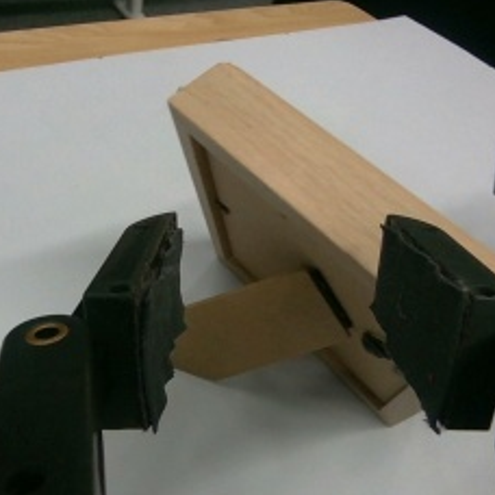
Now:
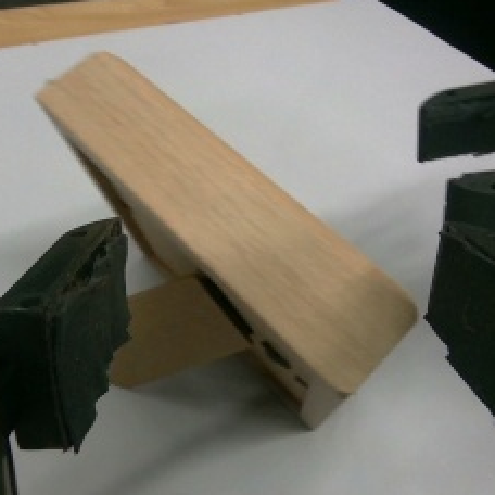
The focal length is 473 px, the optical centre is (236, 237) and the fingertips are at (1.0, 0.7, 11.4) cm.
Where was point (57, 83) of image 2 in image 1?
[186, 90]
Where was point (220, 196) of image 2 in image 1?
[353, 193]
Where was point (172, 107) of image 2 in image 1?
[297, 113]
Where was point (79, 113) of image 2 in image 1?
[211, 117]
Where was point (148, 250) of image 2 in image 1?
[226, 252]
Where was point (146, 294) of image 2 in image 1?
[253, 286]
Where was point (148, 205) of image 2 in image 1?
[285, 199]
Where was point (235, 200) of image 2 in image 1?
[367, 197]
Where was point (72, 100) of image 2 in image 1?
[203, 105]
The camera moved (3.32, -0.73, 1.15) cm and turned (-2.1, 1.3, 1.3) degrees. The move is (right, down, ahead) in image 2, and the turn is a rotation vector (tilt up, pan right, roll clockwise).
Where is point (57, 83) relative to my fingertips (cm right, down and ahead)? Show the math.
In image 1: (186, 90)
Lens distortion: small
Without the rotation = (186, 90) rotated by (2.1, -1.3, -1.3) degrees = (171, 72)
Disparity in x = 171 - 57 = 114 px
Pixels from centre = 171 - 236 = -65 px
Depth = (focal length * move right - pixels from centre * move ahead) / disparity = (473 * 3.32 - (-65) * 1.15) / 114 = (1570.36 - (-74.75)) / 114 = 1645.11 / 114 = 14.4 cm
Right of the camera = (x - centre x) * depth / focal length = (57 - 236) * 14.4 / 473 = -5.4 cm
Down from the camera = (y - centre y) * depth / focal length = (83 - 237) * 14.4 / 473 = -4.7 cm
From the fingertips = (right, down, depth) - fingertips = (-5.4, -4.7, 14.4) - (1.0, 0.7, 11.4) = (-6.4, -5.4, 3.0) cm
Between the fingers? no
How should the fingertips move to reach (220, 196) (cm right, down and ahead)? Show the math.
In image 1: (353, 193)
Lens distortion: small
Without the rotation = (353, 193) rotated by (2.1, -1.3, -1.3) degrees = (341, 173)
Disparity in x = 341 - 220 = 121 px
Pixels from centre = 341 - 236 = 105 px
Depth = (focal length * move right - pixels from centre * move ahead) / disparity = (473 * 3.32 - 105 * 1.15) / 121 = (1570.36 - 120.75) / 121 = 1449.61 / 121 = 12.0 cm
Right of the camera = (x - centre x) * depth / focal length = (220 - 236) * 12.0 / 473 = -0.4 cm
Down from the camera = (y - centre y) * depth / focal length = (196 - 237) * 12.0 / 473 = -1.0 cm
From the fingertips = (right, down, depth) - fingertips = (-0.4, -1.0, 12.0) - (1.0, 0.7, 11.4) = (-1.4, -1.7, 0.6) cm
Between the fingers? maybe
